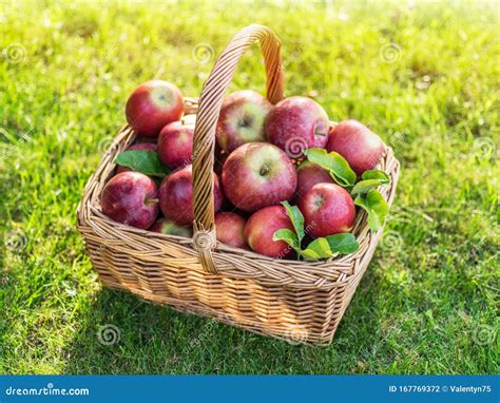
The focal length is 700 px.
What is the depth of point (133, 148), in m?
2.808
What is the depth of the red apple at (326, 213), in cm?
240.0
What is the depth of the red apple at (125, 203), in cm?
249.4
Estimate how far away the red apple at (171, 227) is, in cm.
251.8
